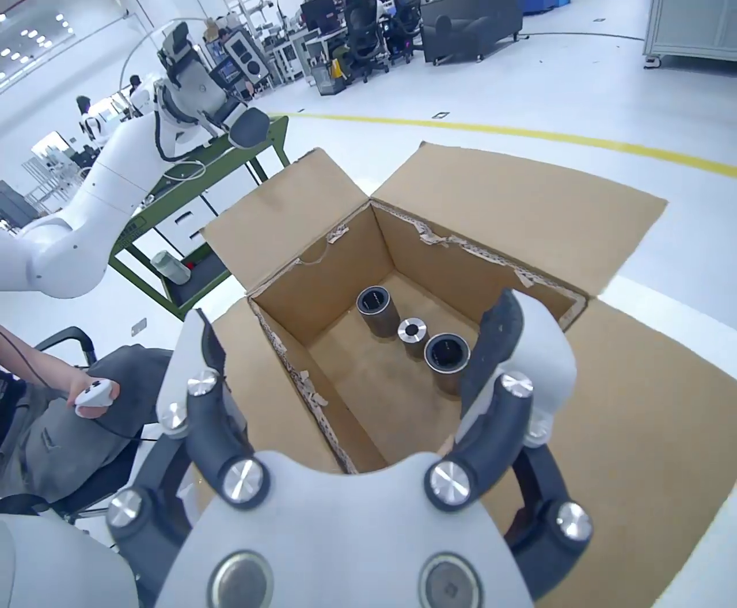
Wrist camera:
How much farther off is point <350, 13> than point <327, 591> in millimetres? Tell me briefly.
3397mm more distance.

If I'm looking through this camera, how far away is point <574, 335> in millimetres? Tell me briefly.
195mm or so.

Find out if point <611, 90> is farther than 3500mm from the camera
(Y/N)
N

